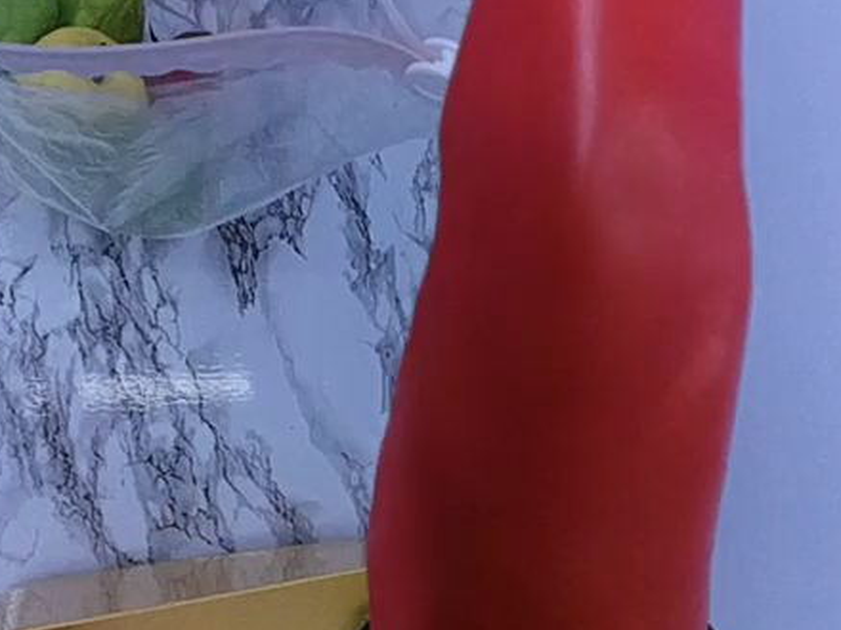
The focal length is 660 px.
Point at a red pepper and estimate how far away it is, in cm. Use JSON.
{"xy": [553, 466], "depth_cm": 5.5}
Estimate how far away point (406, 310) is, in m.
0.470
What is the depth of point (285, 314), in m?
0.403
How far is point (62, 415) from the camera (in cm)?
30.0
